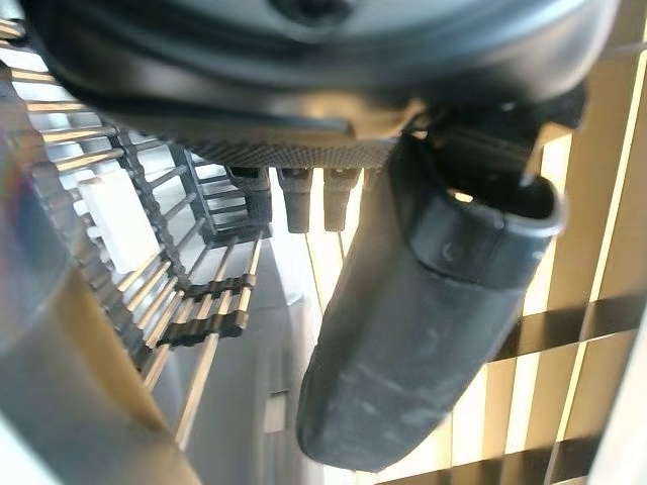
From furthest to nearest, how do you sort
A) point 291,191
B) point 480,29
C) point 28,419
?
point 291,191, point 28,419, point 480,29

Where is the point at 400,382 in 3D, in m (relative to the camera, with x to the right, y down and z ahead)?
(0.013, 0.027, 0.065)

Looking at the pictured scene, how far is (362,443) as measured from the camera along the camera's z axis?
0.252ft

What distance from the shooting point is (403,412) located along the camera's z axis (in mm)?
69

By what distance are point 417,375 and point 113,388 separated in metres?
0.082

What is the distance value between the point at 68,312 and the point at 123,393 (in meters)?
0.027

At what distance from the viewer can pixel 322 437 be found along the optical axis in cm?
7.9

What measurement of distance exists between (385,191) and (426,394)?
0.142ft

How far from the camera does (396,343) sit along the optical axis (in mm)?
61

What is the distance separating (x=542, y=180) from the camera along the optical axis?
0.060m

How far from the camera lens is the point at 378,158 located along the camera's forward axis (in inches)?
3.10

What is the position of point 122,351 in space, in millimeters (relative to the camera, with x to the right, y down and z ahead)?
(-61, 27, 88)

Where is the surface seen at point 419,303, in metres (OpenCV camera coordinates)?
(0.015, 0.009, 0.056)

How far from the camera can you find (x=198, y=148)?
72 mm

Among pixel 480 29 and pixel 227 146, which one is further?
pixel 227 146

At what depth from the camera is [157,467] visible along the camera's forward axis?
0.087 meters

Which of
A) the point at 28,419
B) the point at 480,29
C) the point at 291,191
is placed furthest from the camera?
the point at 291,191

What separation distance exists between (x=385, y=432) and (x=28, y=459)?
7.5 cm

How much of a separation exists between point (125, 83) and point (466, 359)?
0.076 meters

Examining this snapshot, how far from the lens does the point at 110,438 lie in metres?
0.083

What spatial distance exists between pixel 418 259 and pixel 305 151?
38mm

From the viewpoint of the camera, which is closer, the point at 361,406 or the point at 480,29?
the point at 480,29
